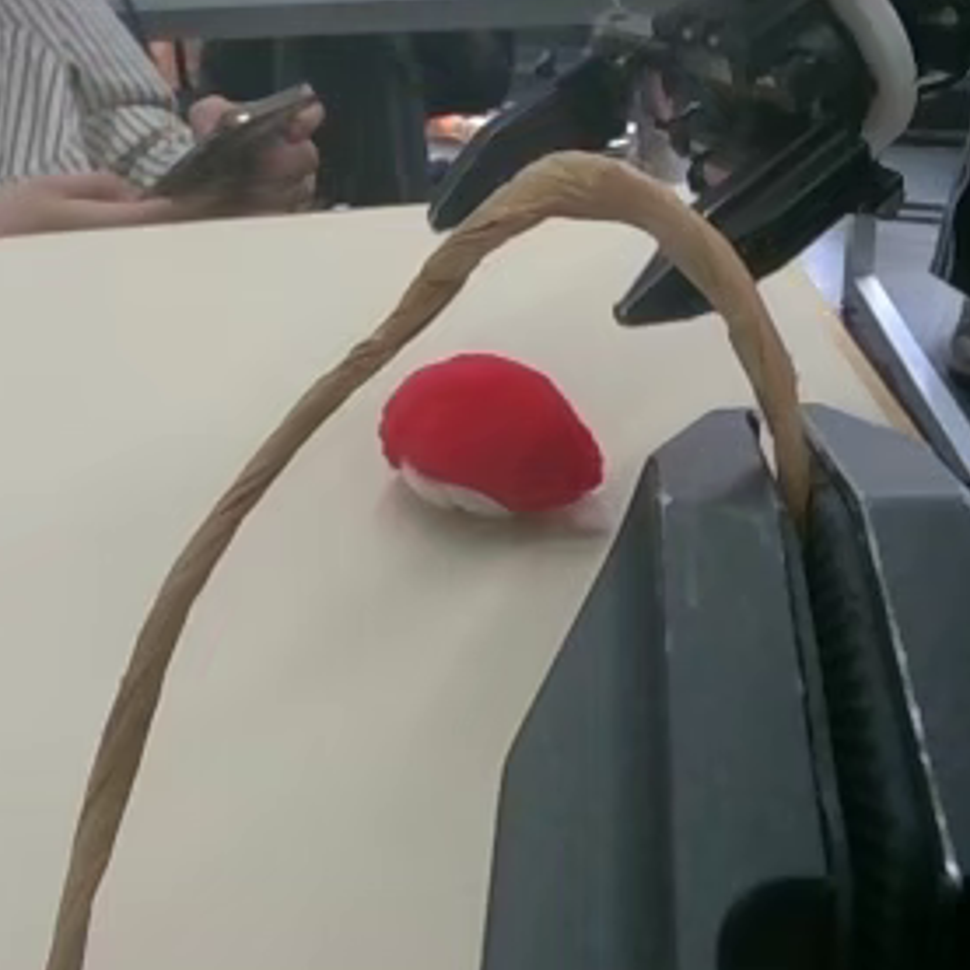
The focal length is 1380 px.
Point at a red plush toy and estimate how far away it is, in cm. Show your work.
Location: (474, 428)
Opposite edges: (383, 434), (590, 434)
Size in pixels = 590 - 383 = 207 px
True size ~ 6.4 cm
Distance from the camera = focal length * true size / size in pixels = 1380 * 6.4 / 207 = 42.7 cm
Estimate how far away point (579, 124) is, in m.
0.389
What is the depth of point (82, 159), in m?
0.949
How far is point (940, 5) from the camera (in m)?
0.397
